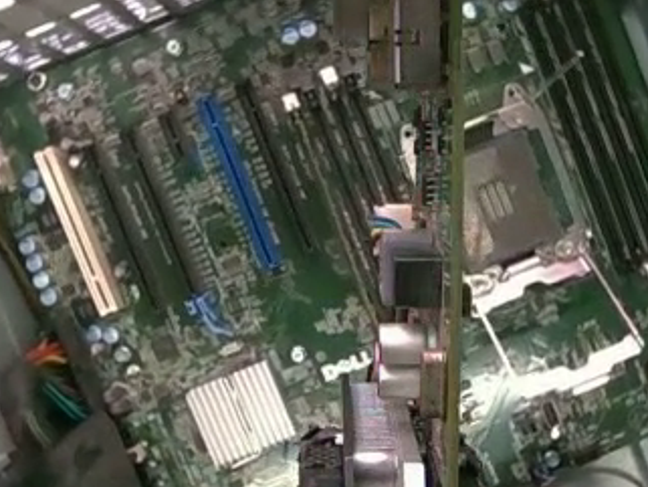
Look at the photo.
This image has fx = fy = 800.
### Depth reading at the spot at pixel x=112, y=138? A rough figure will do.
about 40 cm

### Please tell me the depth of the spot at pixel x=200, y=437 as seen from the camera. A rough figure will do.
about 41 cm

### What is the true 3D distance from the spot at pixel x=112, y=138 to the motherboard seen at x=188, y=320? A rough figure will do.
about 10 cm

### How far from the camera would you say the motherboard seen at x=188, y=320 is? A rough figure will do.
about 40 cm

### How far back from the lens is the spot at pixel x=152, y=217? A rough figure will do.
about 40 cm

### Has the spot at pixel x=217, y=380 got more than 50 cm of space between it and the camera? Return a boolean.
false

